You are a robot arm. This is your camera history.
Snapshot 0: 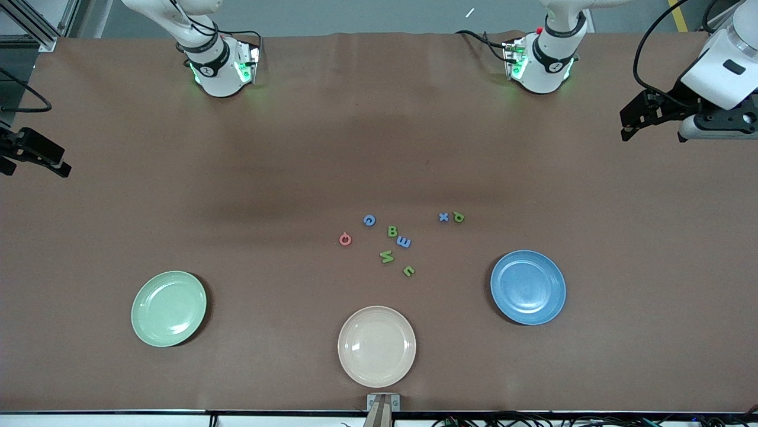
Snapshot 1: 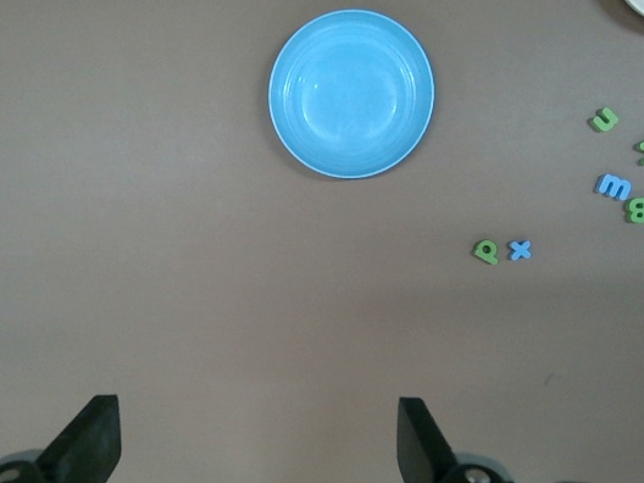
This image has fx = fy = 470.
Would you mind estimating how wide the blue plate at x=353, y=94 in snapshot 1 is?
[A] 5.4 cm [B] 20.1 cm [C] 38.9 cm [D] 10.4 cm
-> B
